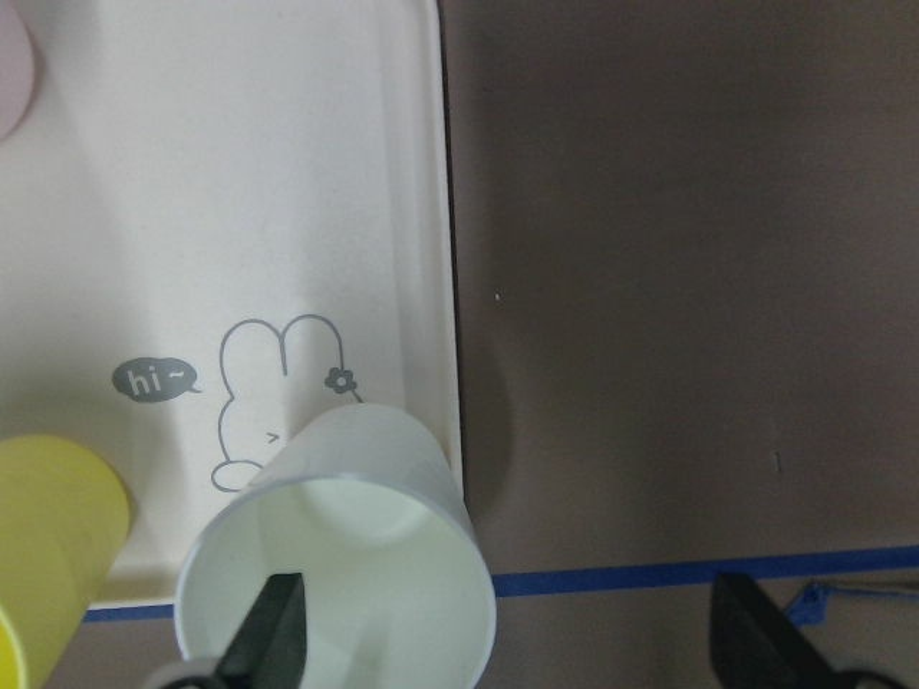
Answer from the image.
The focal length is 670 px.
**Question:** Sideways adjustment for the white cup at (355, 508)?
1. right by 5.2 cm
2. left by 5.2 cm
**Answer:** 2

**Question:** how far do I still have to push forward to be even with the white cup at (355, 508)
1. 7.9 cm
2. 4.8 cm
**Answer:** 1

